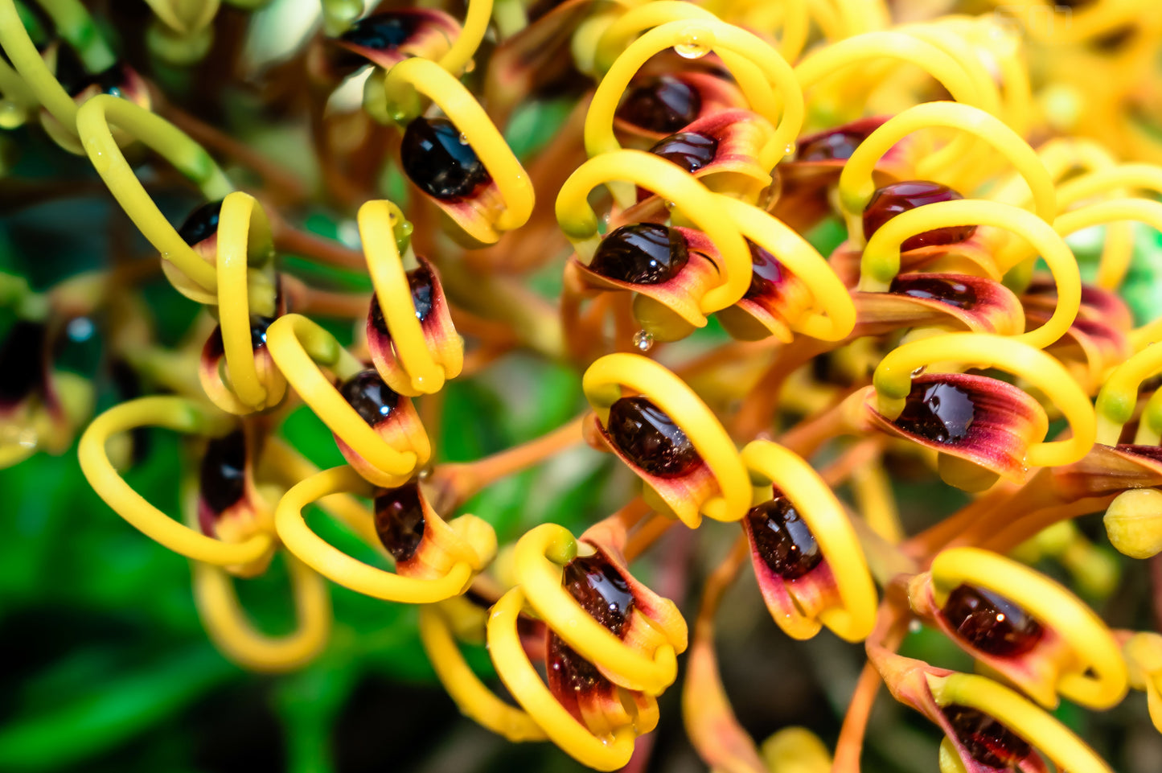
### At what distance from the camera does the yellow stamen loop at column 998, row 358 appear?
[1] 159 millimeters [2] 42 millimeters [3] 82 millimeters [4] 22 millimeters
3

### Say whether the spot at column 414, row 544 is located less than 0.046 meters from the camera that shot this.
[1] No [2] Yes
1

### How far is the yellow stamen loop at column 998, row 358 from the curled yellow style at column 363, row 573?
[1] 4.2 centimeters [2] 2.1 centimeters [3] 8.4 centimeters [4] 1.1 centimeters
1

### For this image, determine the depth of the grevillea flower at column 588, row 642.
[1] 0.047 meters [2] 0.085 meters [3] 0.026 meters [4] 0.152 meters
2

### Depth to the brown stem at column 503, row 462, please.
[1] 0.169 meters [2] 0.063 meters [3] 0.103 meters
3

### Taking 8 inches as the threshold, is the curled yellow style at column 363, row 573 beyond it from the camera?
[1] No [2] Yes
1

